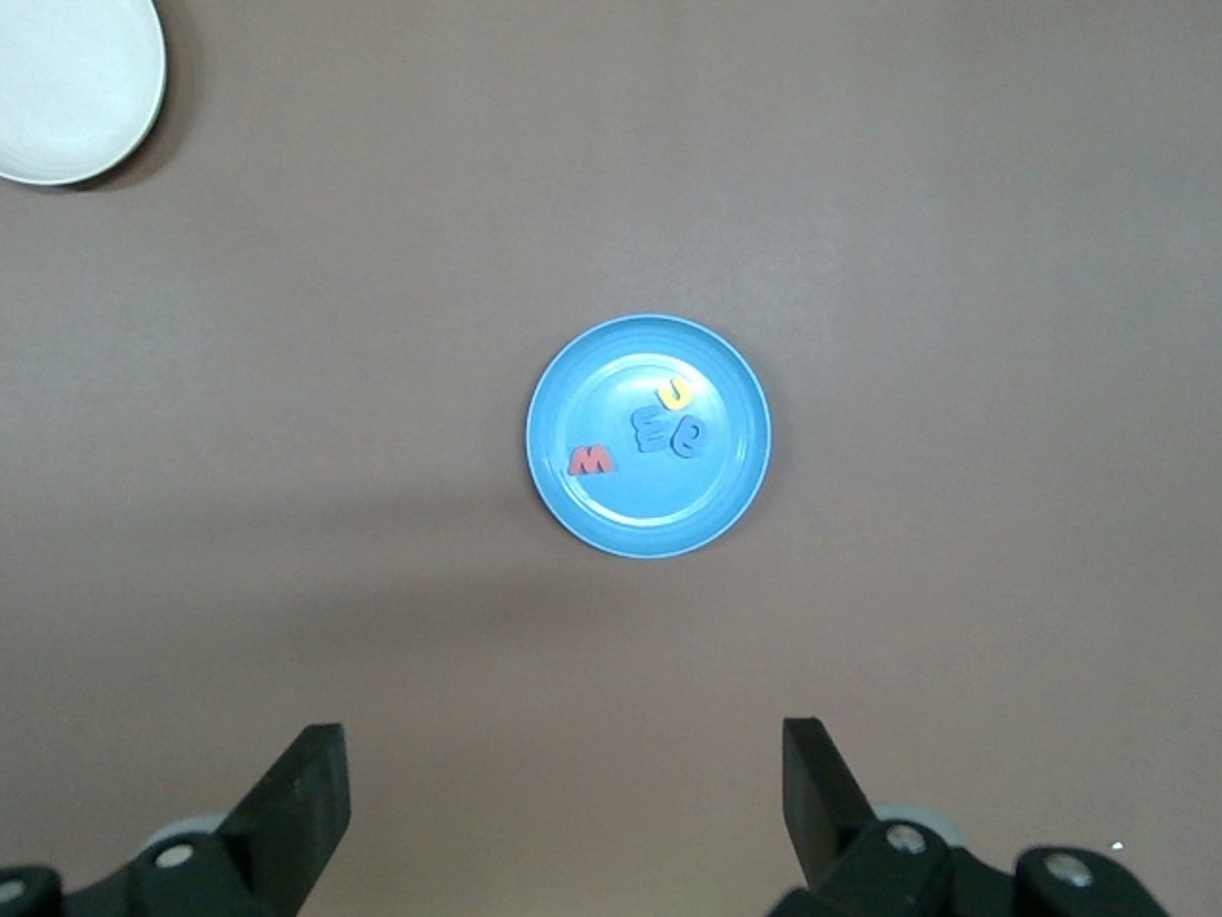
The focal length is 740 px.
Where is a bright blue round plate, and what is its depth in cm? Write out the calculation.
Position in the image: (646, 421)
Edges: (527, 436), (770, 436)
Size in the image = 770 - 527 = 243 px
Physical size ~ 19.6 cm
Depth = focal length * physical size / size in the image = 740 * 19.6 / 243 = 59.7 cm
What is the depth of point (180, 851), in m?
0.104
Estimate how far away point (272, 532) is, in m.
0.627
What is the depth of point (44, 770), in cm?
65.0
